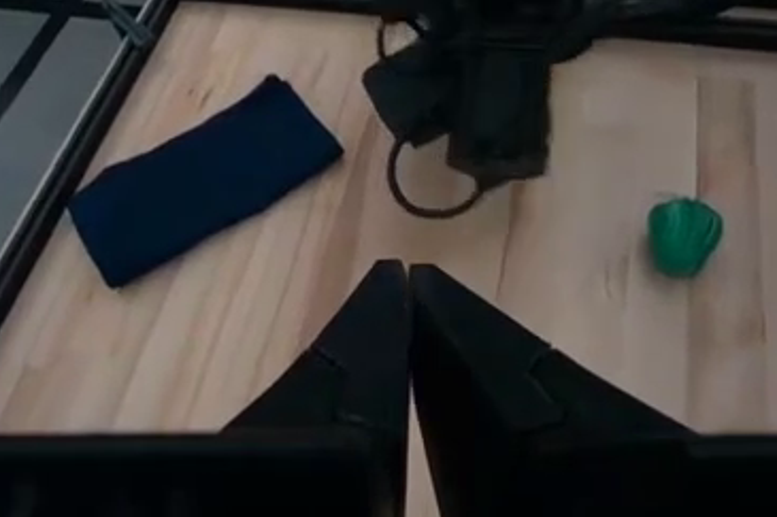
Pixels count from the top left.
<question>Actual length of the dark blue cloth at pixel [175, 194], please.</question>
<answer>22cm.</answer>
